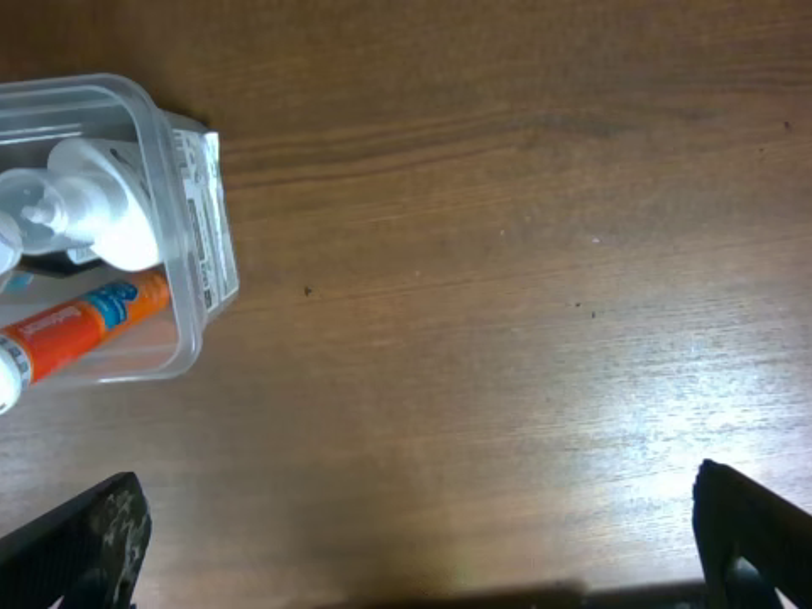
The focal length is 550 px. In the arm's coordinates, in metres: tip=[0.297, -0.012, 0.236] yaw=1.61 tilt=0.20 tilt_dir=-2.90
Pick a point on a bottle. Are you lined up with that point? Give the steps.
Bottle: pixel (73, 203)
Spot straight below the gripper: (416, 267)
Offset right in the image ~ -0.128 m
Offset up in the image ~ 0.044 m
Image right, in the arm's axes = (cos(yaw), sin(yaw)) = (cos(1.61), sin(1.61)) = (-0.039, 0.999)
Image up, in the arm's axes = (-sin(yaw), cos(yaw)) = (-0.999, -0.039)
Move = offset right * image right + offset up * image up = -0.128 * (-0.039, 0.999) + 0.044 * (-0.999, -0.039) = (-0.039, -0.130) m
New position = tip + move = (0.297, -0.012) + (-0.039, -0.130) = (0.258, -0.142) m
Length of the move = sqrt((-0.039)**2 + (-0.130)**2) = 0.136 m
Lined up (within 0.02 m)? 0.136 >= 0.02, so no
